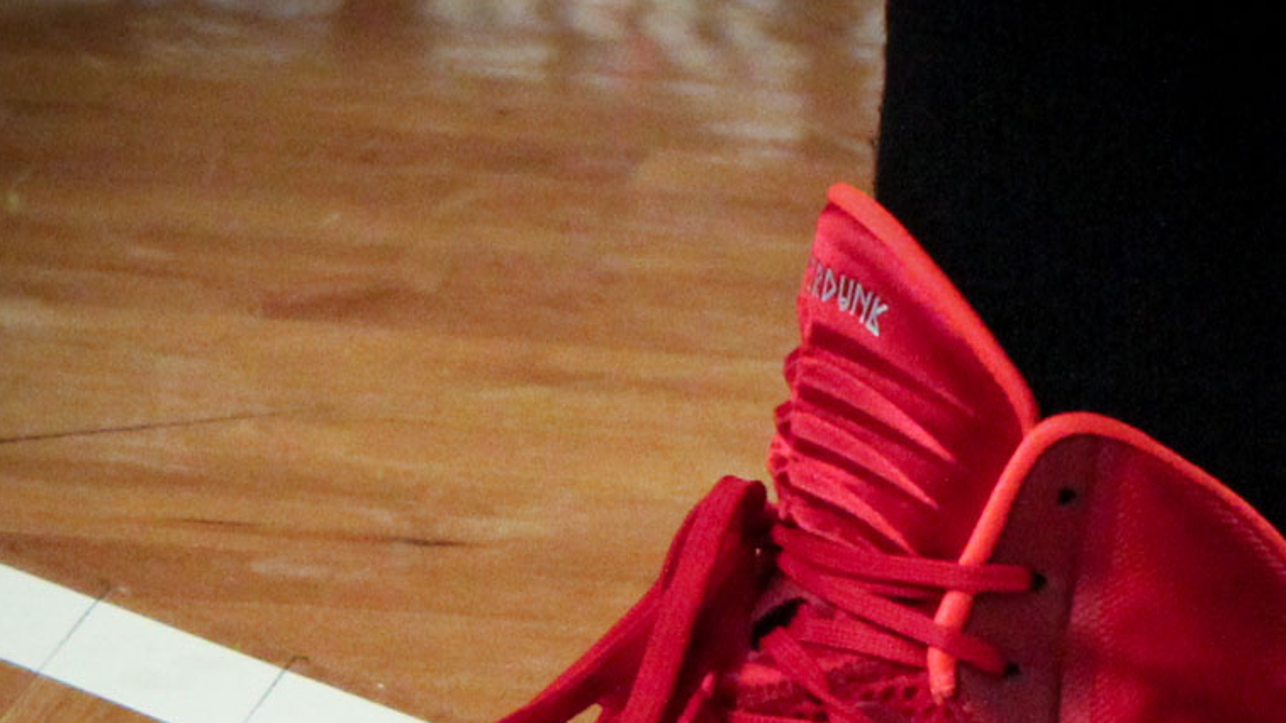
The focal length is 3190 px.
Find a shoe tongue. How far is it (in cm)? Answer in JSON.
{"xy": [893, 392], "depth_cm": 62.1}
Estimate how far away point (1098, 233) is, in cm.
60.8
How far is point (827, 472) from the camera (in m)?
0.64
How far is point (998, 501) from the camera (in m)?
0.62
